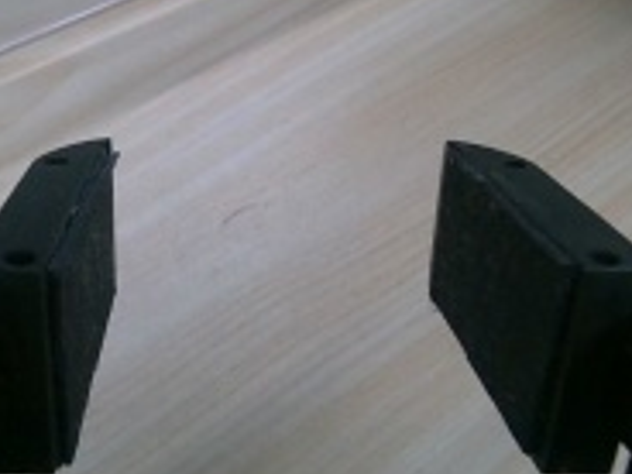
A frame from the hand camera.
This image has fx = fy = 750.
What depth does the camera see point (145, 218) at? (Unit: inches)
The camera sees point (145, 218) at a depth of 6.5 in.
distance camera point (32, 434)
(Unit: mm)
The range from the camera to point (32, 434) is 75 mm.
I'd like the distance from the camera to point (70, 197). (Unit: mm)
Looking through the camera, point (70, 197) is about 84 mm away.
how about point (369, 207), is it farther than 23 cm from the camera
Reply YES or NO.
NO
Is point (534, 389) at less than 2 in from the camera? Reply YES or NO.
NO
